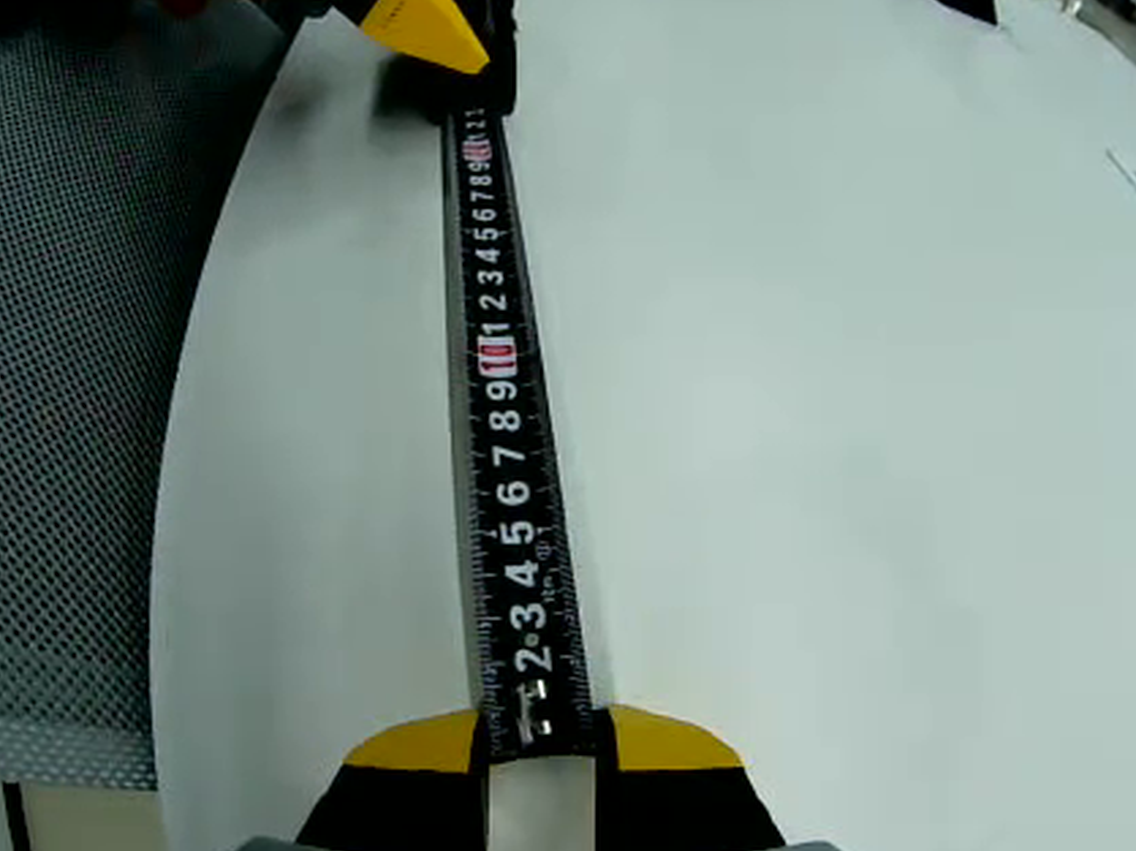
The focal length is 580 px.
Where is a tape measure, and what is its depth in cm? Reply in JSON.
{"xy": [534, 694], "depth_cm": 10.7}
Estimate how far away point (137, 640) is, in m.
0.143
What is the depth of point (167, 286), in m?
0.206
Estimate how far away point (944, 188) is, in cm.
20.0
